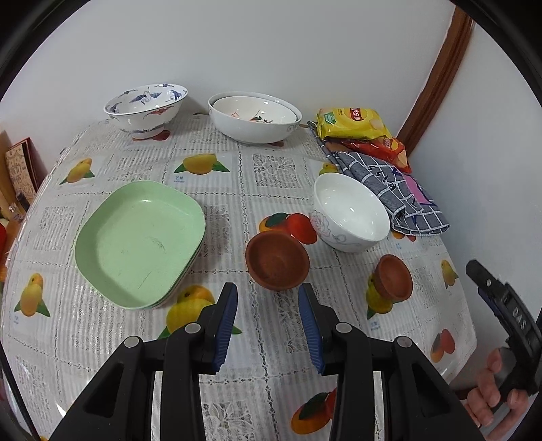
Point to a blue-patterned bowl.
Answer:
[146, 109]

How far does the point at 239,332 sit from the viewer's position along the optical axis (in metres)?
0.195

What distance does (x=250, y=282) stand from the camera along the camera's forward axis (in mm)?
230

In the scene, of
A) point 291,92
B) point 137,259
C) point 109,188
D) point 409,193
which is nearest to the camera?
point 137,259

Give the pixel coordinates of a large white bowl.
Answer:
(254, 117)

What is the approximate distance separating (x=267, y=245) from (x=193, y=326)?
0.173 meters

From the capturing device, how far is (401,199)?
373 mm

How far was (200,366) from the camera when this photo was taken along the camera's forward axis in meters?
0.065

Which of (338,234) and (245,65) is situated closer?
(338,234)

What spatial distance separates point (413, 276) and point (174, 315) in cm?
36.6

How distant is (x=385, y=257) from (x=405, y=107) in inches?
22.85

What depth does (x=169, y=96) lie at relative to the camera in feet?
1.173

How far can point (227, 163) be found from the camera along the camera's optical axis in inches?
12.96

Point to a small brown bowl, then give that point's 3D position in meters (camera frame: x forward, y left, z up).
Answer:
(277, 260), at (0.245, -0.012, -0.029)

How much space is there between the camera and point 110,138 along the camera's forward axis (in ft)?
1.039

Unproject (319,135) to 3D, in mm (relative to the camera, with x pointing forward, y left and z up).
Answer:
(439, -122, 236)

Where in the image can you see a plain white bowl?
(351, 212)

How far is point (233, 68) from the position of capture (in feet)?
1.196

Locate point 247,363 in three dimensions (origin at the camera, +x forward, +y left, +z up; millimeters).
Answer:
(178, 20, -125)

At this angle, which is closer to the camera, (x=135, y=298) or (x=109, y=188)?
(x=135, y=298)

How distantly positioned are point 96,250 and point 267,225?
226mm
